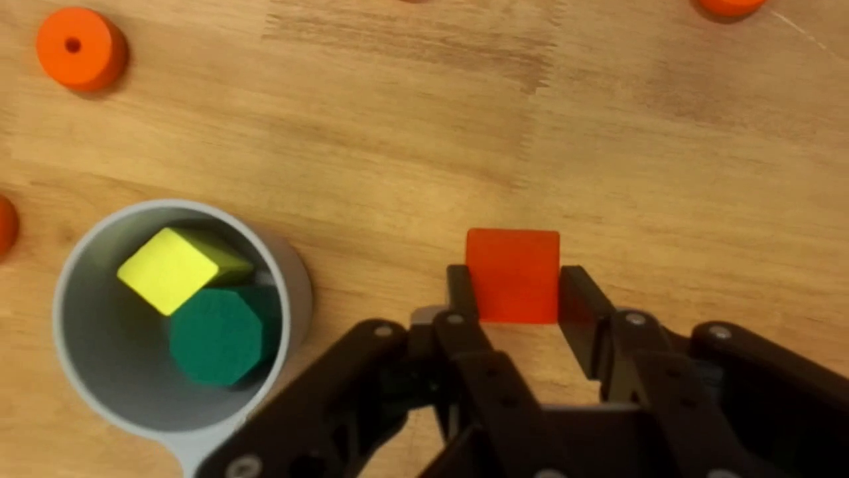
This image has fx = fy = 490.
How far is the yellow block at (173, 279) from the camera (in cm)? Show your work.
Real size ≈ 3.7 cm
Edges: (148, 303), (217, 240)
Size in the image = √((217 − 148)² + (303 − 240)²) = 93 px
Distance = focal length × real size ÷ size in the image = 490 × 3.7 ÷ 93 = 19.5 cm
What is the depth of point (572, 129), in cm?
22.6
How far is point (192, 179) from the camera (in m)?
0.231
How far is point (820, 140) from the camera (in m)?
0.224
